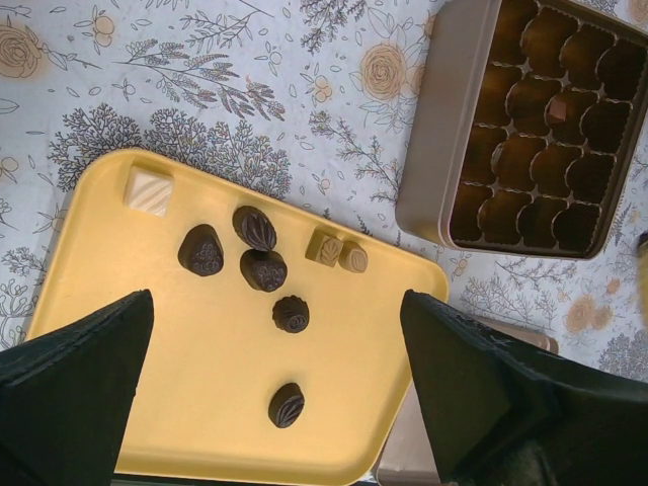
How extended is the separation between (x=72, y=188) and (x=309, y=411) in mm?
256

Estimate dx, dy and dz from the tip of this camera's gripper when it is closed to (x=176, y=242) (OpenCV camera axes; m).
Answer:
(-0.084, -0.021, 0.138)

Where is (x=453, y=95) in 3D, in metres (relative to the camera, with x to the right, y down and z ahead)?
(0.090, -0.103, 0.314)

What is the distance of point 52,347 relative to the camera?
86mm

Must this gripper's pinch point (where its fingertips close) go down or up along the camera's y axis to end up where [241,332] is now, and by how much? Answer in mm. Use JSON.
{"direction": "down", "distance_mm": 47}

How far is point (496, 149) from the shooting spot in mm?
340

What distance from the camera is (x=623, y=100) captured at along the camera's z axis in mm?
381

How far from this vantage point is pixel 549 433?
7.2cm

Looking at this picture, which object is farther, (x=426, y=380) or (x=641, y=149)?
(x=641, y=149)

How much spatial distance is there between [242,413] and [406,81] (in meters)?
0.290

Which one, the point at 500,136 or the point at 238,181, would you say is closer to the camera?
the point at 238,181

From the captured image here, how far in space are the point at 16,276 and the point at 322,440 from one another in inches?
10.95

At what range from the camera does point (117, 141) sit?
258mm

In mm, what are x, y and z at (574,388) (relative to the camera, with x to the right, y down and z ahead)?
(38, 22, 69)

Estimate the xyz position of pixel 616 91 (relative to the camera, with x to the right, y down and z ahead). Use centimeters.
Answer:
(23.9, -12.4, 37.8)

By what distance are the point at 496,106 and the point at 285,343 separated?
0.240 m

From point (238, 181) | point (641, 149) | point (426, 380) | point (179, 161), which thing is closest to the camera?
point (426, 380)

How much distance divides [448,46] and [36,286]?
1.062 ft

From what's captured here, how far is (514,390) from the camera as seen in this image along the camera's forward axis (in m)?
0.082

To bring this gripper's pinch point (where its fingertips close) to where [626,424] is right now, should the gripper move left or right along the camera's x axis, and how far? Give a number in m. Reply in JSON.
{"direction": "right", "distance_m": 0.053}

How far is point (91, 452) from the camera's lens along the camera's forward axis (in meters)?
0.095

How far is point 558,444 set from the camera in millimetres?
70

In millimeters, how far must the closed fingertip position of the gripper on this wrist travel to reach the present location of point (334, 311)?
213

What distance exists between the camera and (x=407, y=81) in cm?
33.9

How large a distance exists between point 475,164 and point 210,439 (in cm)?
29.6

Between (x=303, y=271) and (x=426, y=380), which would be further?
(x=303, y=271)

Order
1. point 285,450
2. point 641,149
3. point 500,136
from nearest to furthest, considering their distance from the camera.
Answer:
1. point 500,136
2. point 285,450
3. point 641,149
